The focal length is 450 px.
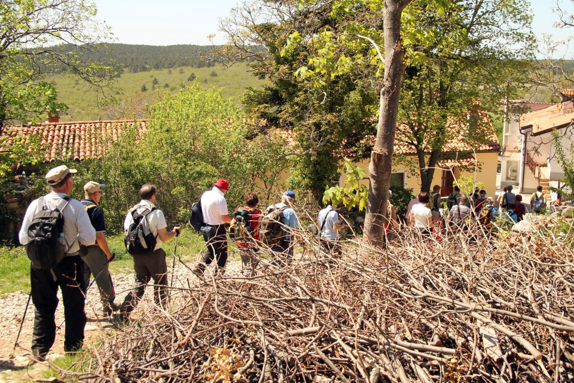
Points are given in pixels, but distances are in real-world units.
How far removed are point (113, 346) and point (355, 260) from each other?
6.00 feet

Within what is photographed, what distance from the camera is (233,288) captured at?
3230 millimetres

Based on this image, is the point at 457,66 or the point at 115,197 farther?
the point at 457,66

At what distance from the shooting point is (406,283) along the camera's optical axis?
330 cm

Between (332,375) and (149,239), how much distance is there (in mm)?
3326

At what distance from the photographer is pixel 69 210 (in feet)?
14.5

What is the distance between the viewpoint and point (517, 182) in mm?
39438

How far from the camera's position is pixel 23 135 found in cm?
1271

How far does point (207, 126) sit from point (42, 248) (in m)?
10.2

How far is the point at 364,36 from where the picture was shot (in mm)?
4961

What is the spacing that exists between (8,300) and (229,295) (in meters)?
5.10

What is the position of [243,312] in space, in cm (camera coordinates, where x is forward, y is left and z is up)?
(295, 28, -79)

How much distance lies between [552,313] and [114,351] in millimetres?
2787

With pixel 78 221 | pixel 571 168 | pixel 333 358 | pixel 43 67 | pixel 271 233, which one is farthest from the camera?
pixel 43 67

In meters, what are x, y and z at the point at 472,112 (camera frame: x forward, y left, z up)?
(17.44, -7.18, 3.05)

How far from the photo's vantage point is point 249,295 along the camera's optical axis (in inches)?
120

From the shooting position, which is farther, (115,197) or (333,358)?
(115,197)

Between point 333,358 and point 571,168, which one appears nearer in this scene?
point 333,358

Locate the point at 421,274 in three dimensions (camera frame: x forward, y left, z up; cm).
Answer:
(324, -97, -60)

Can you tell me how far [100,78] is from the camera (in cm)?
1526

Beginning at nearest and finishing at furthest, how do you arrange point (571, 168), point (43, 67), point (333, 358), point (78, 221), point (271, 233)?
point (333, 358) → point (78, 221) → point (271, 233) → point (571, 168) → point (43, 67)

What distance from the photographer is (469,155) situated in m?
18.6

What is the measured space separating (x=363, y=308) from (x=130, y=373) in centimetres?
147
